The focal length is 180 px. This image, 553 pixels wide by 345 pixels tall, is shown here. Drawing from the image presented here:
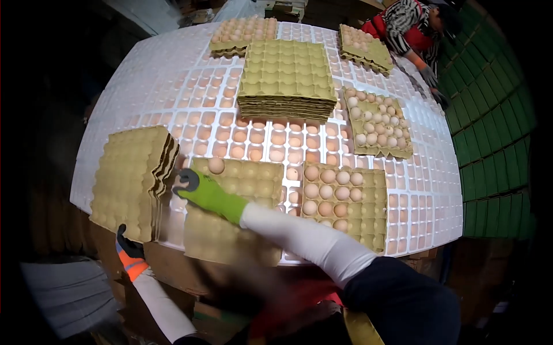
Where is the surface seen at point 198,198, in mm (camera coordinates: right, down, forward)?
(-142, 50, 315)

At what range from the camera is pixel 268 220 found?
0.312 metres

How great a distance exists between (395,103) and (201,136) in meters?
0.801

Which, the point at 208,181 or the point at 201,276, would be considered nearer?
the point at 208,181

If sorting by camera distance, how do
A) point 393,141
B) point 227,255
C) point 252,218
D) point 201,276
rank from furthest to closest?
point 201,276 > point 393,141 > point 227,255 > point 252,218

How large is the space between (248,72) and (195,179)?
0.344 metres

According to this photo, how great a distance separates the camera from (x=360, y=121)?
553 mm

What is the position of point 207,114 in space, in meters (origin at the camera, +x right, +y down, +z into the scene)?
(-0.233, -0.210, 0.580)

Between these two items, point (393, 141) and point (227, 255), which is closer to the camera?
point (227, 255)

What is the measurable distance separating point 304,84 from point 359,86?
37.0cm

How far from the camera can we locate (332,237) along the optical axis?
28.1cm

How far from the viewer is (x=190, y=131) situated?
0.566 metres

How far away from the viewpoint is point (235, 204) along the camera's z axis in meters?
0.327

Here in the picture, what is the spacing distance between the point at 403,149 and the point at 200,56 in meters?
0.973

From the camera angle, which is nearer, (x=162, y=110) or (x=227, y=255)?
(x=227, y=255)

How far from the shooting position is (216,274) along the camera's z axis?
1115mm

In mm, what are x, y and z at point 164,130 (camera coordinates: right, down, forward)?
(-284, -111, 389)

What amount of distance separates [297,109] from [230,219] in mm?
368

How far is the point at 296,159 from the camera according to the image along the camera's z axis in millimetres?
589

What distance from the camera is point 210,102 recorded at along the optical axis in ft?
1.980

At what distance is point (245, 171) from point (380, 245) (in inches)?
18.92

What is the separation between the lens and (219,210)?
0.318 metres

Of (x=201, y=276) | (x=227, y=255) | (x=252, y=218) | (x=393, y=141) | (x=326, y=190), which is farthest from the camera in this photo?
(x=201, y=276)
